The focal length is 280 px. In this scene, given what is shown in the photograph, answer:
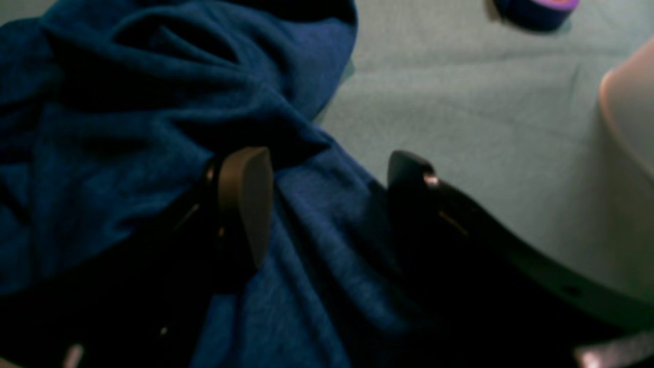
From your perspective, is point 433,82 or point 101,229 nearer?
point 101,229

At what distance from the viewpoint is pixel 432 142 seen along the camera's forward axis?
0.13 meters

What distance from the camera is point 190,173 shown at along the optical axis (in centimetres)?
10.1

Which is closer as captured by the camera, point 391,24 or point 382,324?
point 382,324

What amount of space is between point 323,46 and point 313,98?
1.02 inches

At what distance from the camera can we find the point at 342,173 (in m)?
0.10

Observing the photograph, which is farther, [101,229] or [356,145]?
[356,145]

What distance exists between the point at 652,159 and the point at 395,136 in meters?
0.12

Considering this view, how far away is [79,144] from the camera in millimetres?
104

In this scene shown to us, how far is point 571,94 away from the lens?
14.5 cm

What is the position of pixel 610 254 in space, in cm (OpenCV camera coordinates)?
(11.4, 2.8, 11.1)

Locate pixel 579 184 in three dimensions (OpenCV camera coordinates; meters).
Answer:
(0.111, 0.000, 0.123)

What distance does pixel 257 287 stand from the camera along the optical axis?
0.09m

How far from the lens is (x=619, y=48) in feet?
0.55

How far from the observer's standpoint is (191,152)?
103 millimetres

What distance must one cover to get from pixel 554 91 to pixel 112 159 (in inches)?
8.15

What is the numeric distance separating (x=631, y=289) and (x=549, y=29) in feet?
0.49

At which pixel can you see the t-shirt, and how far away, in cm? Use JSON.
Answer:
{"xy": [154, 127], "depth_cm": 10.3}
